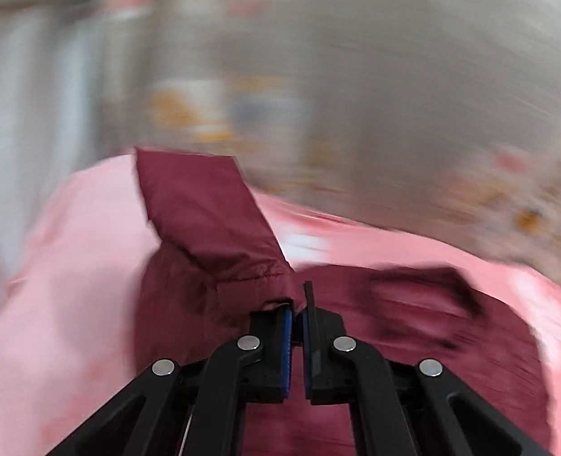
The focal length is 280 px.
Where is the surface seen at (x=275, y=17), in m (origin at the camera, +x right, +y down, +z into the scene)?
(-0.012, -0.293, 0.306)

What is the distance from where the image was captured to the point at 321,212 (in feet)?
1.76

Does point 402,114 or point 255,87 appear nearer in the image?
point 402,114

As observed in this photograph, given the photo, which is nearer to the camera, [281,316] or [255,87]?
[281,316]

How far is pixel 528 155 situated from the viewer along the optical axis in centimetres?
31.5

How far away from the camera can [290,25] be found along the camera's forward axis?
310 millimetres

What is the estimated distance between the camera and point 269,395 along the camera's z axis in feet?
0.23

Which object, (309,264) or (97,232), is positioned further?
(309,264)

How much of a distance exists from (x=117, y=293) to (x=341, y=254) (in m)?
0.36

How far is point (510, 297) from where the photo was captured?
0.42 metres

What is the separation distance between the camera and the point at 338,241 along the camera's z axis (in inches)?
19.46

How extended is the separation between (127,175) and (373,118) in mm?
399

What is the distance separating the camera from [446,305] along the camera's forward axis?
384 mm

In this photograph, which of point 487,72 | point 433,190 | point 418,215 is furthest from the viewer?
point 418,215

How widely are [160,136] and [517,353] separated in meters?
0.76

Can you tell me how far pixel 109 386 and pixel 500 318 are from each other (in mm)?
585

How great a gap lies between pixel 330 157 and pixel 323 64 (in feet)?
0.51

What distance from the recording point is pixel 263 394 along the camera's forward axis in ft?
0.22

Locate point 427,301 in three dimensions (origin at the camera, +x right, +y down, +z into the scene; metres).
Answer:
(0.231, 0.120, 0.387)

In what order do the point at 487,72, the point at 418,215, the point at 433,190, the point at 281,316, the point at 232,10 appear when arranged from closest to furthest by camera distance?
the point at 281,316, the point at 487,72, the point at 232,10, the point at 433,190, the point at 418,215

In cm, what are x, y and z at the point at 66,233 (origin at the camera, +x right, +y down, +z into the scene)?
(-32.1, 1.2, 32.5)

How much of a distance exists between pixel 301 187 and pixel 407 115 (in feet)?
0.76

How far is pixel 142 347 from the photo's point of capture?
273 millimetres
